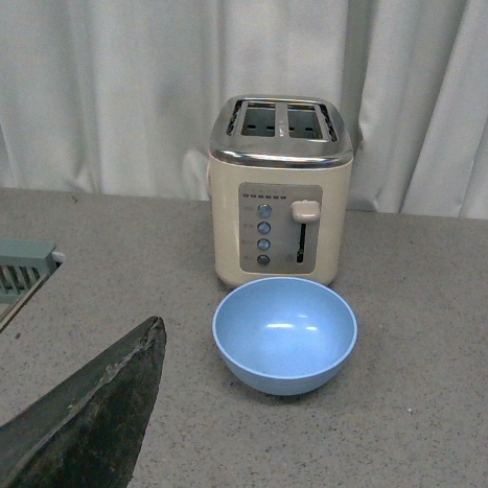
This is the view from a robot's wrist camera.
The blue bowl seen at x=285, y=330 lies to the gripper's left.
The cream toaster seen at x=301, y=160 is located 0.326 metres from the end effector's fingertips.
